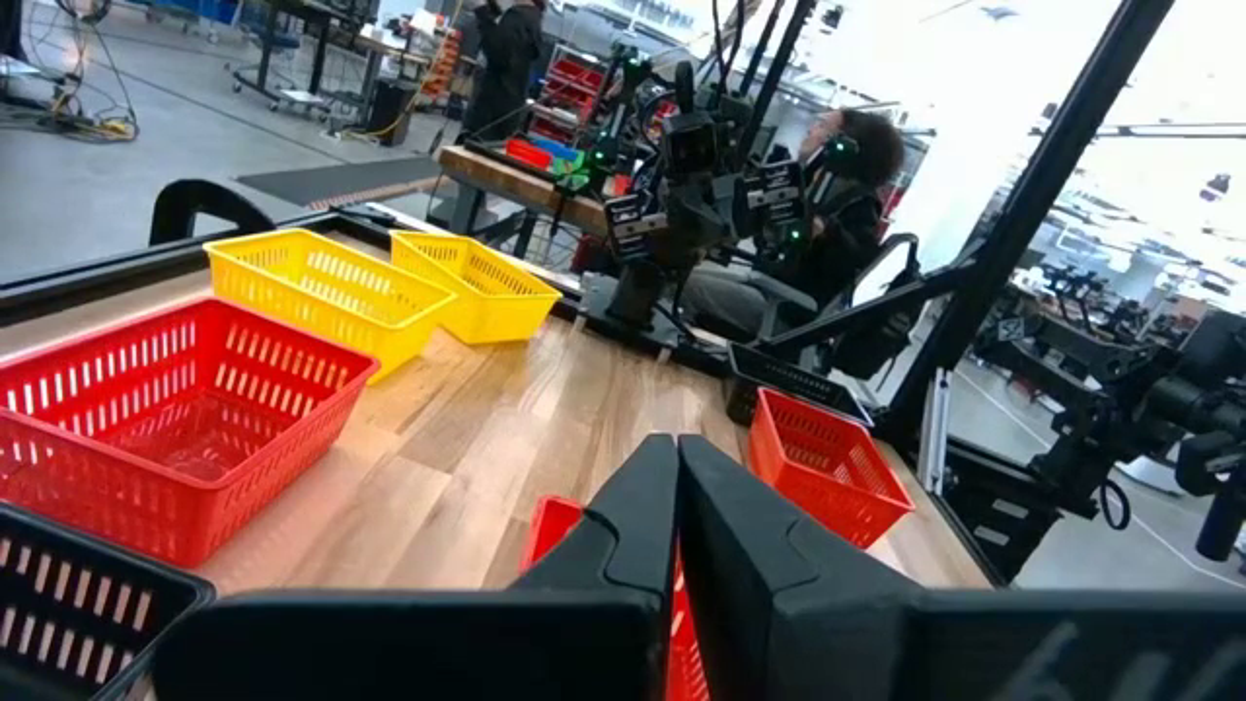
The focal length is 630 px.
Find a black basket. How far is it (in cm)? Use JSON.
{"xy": [92, 600], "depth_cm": 21.4}
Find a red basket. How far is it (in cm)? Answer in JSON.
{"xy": [170, 415], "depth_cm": 35.8}
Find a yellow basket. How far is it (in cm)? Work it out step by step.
Position in the image: (503, 304)
Opposite edges: (391, 237), (534, 332)
Apparent size = sqrt((534 - 391)^2 + (332 - 237)^2) = 172 px
True size ≈ 16.8 cm
Depth = focal length * true size / apparent size = 630 * 16.8 / 172 = 61.5 cm
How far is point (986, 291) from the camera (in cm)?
72.5
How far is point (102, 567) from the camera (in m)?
0.213
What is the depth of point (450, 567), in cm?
34.7
